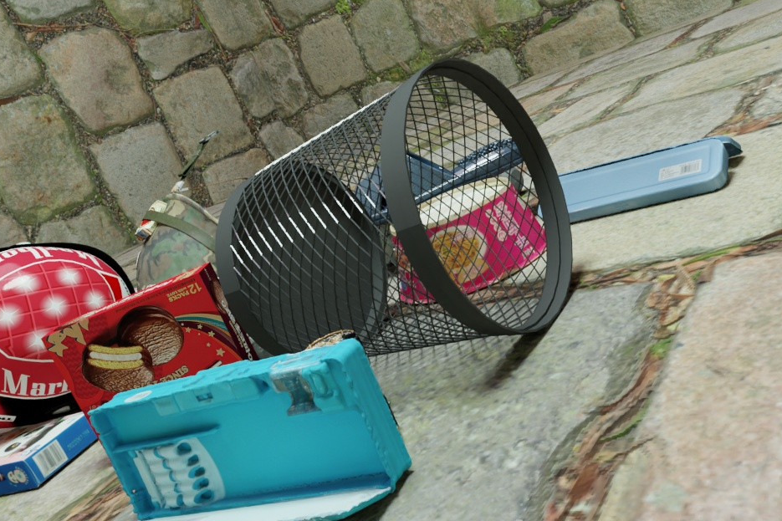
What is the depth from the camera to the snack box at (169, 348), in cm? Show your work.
Opposite edges: (64, 380), (230, 309)
Real size parallel to the image plane ≈ 16.2 cm
Size in the image = √((230 − 64)² + (380 − 309)²) = 181 px
Focal length ≈ 770 px
Distance from the camera = focal length × real size ÷ size in the image = 770 × 16.2 ÷ 181 = 68.9 cm
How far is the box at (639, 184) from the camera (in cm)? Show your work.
Opposite edges: (564, 195), (742, 151)
Real size parallel to the image plane ≈ 19.8 cm
Size in the image = √((742 − 564)² + (195 − 151)²) = 183 px
Distance from the camera = focal length × real size ÷ size in the image = 770 × 19.8 ÷ 183 = 83.3 cm
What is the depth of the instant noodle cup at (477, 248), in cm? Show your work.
Opposite edges: (398, 288), (543, 226)
Real size parallel to the image plane ≈ 16.9 cm
Size in the image = √((543 − 398)² + (288 − 226)²) = 158 px
Distance from the camera = focal length × real size ÷ size in the image = 770 × 16.9 ÷ 158 = 82.4 cm
